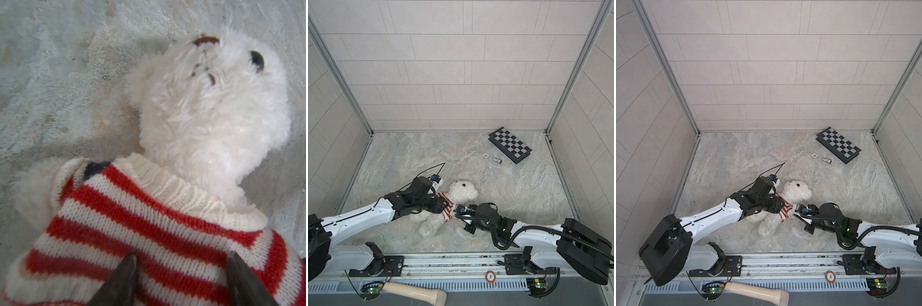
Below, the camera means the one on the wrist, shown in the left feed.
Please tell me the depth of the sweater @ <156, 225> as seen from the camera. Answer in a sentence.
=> Measured from the camera, the sweater @ <156, 225> is 9.1cm away.
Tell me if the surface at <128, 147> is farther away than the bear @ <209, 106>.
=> yes
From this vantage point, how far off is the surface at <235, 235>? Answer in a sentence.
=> Along the camera's viewing axis, the surface at <235, 235> is 8.5cm out.
